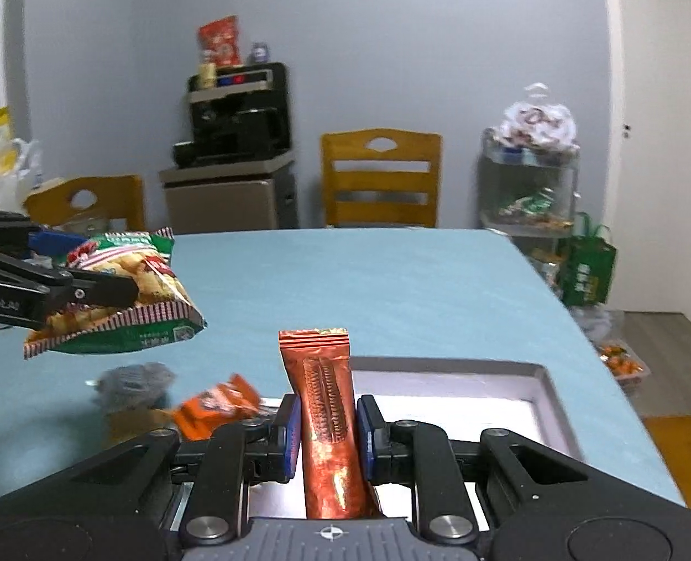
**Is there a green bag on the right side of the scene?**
Yes, there is.

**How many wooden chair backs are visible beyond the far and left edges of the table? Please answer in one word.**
Two

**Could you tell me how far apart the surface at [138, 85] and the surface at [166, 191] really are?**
Roughly 24.0 inches.

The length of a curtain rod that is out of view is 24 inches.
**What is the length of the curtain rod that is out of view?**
The curtain rod is 24 inches long.

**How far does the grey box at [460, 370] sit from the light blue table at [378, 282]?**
It's about 9.5 inches.

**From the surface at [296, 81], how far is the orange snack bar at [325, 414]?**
It's about 58.8 inches.

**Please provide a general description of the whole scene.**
The photo shows a room with a light blue table, on which there are a few wrapped items and a shallow white container with a grey rim. Black gripper fingers in the foreground hold a shiny reddish-orange packet, while another black gripper on the left holds a green and yellow snack bag. Wooden chairs, a black machine on a cabinet and a small shelf unit stand near the grey wall behind the table.

